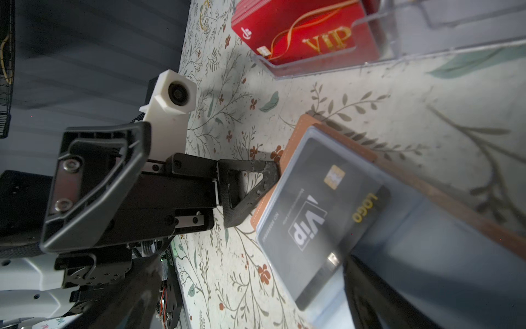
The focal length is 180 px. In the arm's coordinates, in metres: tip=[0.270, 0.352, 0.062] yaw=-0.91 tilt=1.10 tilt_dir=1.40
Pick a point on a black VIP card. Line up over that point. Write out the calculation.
Black VIP card: at (321, 217)
Spot straight below the gripper: (299, 254)
Gap right in the picture ≈ 0.019 m
Gap up in the picture ≈ 0.022 m
Picture right, in the arm's axes = (cos(yaw), sin(yaw)) = (cos(-0.91), sin(-0.91)) = (0.614, -0.790)
Picture up, in the arm's axes = (-sin(yaw), cos(yaw)) = (0.790, 0.614)
Move = gap right * picture right + gap up * picture up = 0.019 * (0.614, -0.790) + 0.022 * (0.790, 0.614) = (0.029, -0.002) m
Goal = tip + move = (0.270, 0.352) + (0.029, -0.002) = (0.299, 0.350) m
Length of the move = sqrt(0.029^2 + (-0.002)^2) = 0.029 m
Lined up before moving (within 0.02 m)? 0.029 >= 0.02, so no
